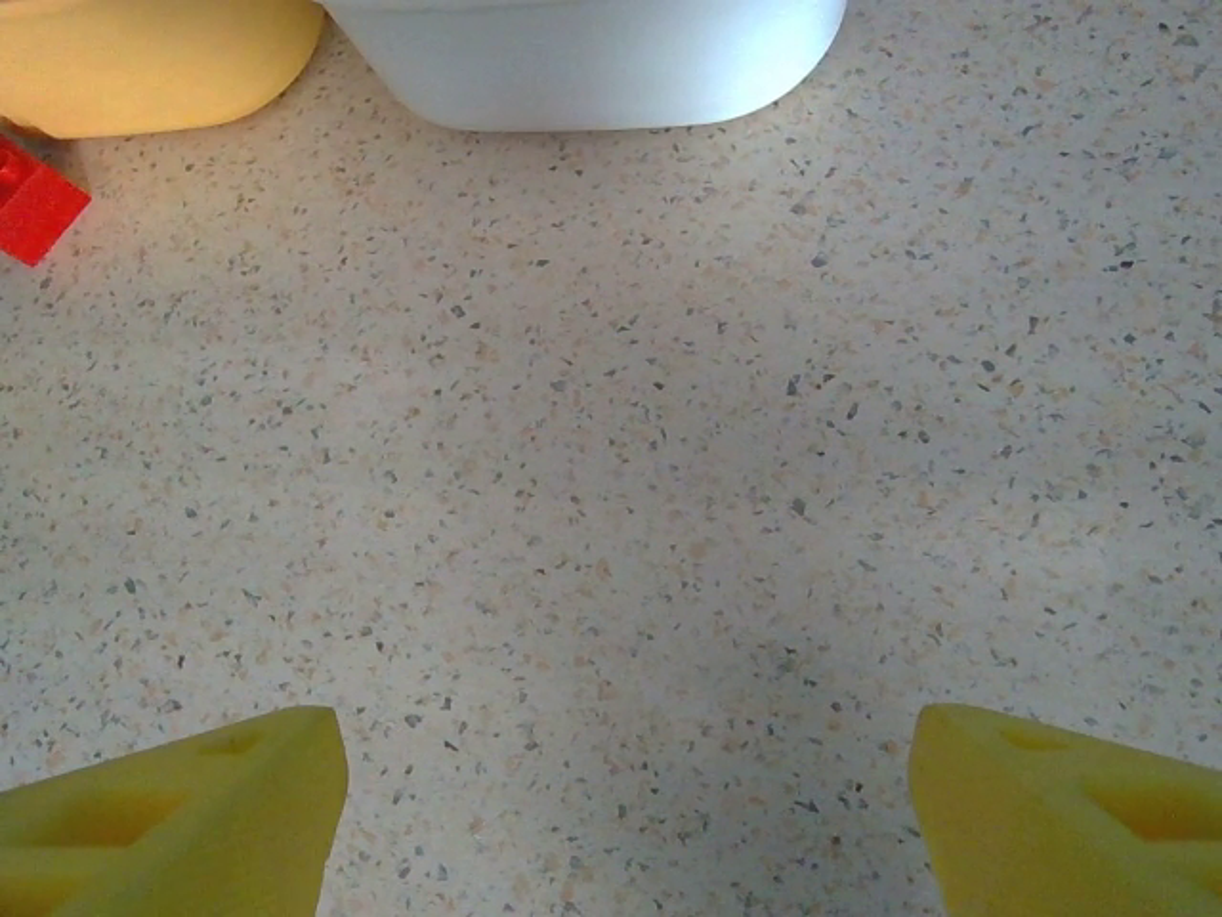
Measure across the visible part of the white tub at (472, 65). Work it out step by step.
True size ≈ 12.1 cm
Edge pixels: (373, 65), (814, 65)
Size in the image = 814 − 373 = 441 px
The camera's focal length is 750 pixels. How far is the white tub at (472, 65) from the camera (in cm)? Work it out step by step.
Depth = focal length × true size / size in the image = 750 × 12.1 / 441 = 20.6 cm
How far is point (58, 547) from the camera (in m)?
0.223
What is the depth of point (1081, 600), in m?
0.167
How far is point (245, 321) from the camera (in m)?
0.233
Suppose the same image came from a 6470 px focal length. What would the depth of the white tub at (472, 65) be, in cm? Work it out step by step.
Depth = focal length × true size / size in the image = 6470 × 12.1 / 441 = 177.5 cm
